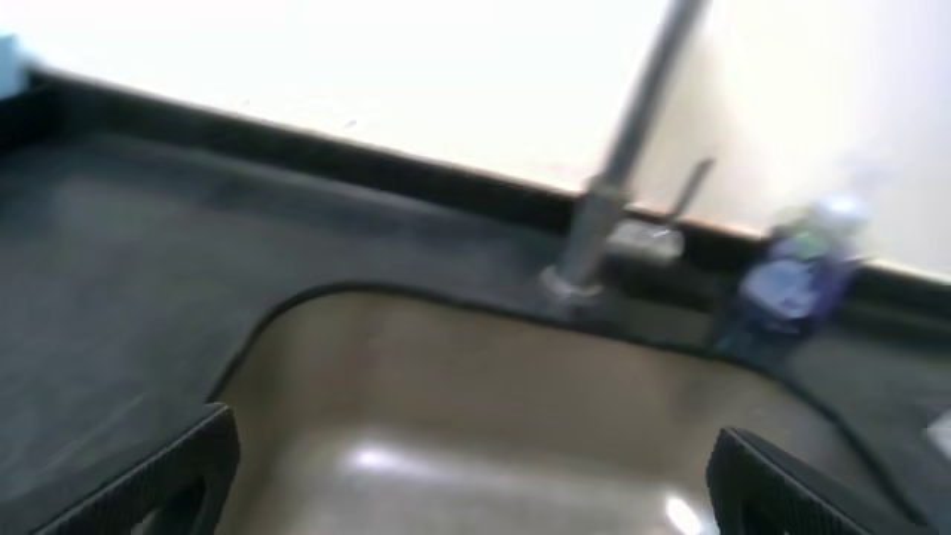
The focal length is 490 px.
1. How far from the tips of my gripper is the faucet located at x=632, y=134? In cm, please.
31.0 centimetres
